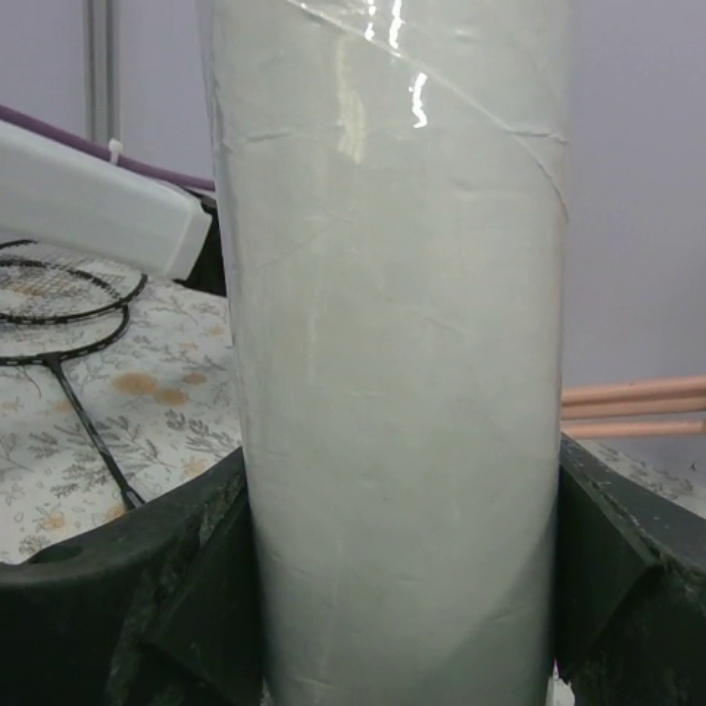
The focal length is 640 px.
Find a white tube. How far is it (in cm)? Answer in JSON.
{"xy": [387, 99], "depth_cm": 8.2}
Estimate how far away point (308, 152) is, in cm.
8.4
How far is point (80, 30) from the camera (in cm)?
77.2
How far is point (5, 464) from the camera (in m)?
0.473
